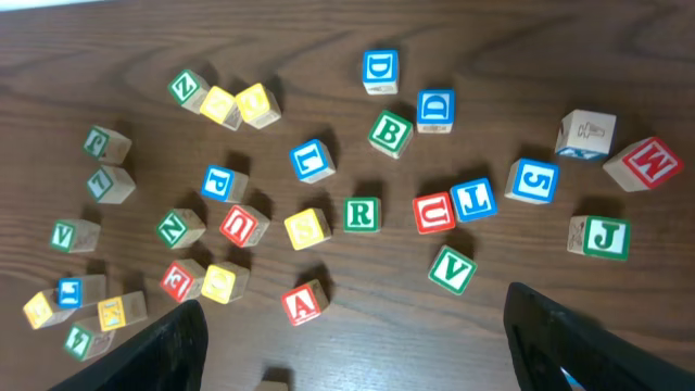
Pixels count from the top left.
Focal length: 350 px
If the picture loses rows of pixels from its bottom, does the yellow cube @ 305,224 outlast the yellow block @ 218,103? No
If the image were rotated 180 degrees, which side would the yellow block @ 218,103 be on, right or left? Right
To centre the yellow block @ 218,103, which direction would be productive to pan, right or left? Left
